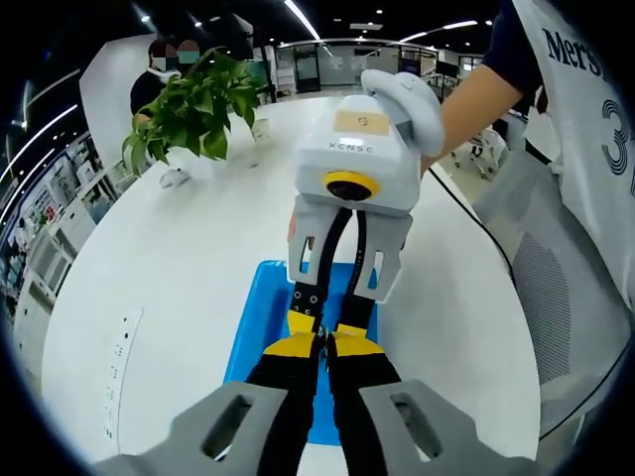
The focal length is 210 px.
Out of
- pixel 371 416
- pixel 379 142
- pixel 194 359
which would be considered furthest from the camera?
pixel 194 359

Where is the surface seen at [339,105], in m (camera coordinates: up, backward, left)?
(0.068, -0.090, -0.009)

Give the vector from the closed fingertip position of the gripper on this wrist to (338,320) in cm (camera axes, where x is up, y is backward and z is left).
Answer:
(0.0, -2.6, -0.9)

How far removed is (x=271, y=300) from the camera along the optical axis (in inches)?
9.04

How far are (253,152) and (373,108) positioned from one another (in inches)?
23.35

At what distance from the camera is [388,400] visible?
0.047 m

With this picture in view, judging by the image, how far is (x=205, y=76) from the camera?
33.2 centimetres

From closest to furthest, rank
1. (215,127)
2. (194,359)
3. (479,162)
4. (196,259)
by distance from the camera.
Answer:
(194,359) → (196,259) → (215,127) → (479,162)

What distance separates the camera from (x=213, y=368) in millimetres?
181

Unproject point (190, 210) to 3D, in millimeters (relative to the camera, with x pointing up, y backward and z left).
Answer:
(64, -403, 297)

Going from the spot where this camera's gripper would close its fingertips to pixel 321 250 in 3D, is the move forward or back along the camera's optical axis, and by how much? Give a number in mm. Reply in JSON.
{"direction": "forward", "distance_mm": 33}

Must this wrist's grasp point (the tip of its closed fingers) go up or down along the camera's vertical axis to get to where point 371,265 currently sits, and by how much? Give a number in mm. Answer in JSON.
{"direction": "up", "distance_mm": 41}

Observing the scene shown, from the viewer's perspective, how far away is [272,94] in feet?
4.647

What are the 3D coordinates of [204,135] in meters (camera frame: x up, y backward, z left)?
(0.235, -0.378, 0.264)

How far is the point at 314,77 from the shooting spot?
16.046 feet

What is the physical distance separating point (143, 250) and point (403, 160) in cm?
48.8

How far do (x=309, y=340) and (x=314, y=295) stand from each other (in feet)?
0.148

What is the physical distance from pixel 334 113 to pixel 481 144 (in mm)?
2391

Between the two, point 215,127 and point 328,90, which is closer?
point 215,127

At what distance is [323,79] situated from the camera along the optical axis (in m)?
4.929

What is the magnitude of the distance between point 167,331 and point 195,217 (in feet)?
0.816

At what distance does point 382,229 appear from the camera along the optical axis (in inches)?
5.50

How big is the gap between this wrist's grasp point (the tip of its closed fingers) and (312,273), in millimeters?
48

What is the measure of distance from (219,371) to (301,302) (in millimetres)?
146

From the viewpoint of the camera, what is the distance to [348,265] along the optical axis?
0.677 ft

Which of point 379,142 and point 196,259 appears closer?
point 379,142

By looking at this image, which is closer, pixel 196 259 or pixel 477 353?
pixel 477 353
